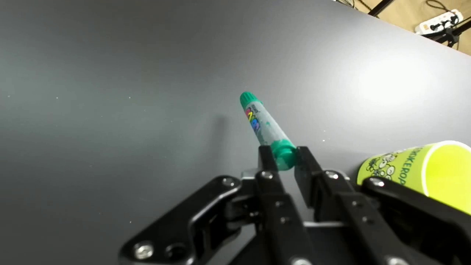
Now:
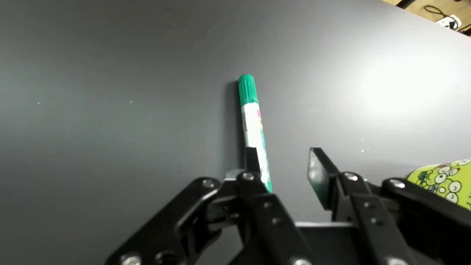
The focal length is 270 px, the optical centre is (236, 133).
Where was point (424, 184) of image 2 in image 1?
[371, 169]
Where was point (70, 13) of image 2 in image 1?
[84, 23]
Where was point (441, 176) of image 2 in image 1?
[383, 162]
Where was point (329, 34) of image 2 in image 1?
[302, 40]
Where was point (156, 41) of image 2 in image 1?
[154, 46]
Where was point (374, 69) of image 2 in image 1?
[340, 71]
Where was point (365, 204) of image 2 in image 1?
on the gripper
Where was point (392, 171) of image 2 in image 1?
[348, 159]
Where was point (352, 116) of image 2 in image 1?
[317, 111]
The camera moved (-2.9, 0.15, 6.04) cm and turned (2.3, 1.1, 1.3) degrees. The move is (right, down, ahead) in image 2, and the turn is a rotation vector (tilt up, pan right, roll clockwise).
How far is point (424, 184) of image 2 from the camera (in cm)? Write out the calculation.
Match in image 1: (371, 169)
Lens distortion: small
With the camera's turn undone = (371, 169) rotated by (-2.3, -1.1, -1.3) degrees = (366, 177)
Shift in x = 366 − 424 = -58 px
Pixels from centre = 366 − 236 = 130 px
Depth = (focal length × move right − pixels from centre × move ahead) / shift = (270 × (-2.9) − 130 × 6.04) / (-58) = (-783 − 785.2) / (-58) = -1568.2 / (-58) = 27.0 cm
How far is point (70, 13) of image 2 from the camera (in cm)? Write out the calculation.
Match in image 1: (84, 23)
Lens distortion: small
With the camera's turn undone = (84, 23) rotated by (-2.3, -1.1, -1.3) degrees = (77, 38)
Shift in y = 38 − 13 = 25 px
Pixels from centre = 38 − 133 = -95 px
Depth = (focal length × move down − pixels from centre × move ahead) / shift = (270 × 0.15 − (-95) × 6.04) / 25 = (40.5 − (-573.8)) / 25 = 614.3 / 25 = 24.6 cm
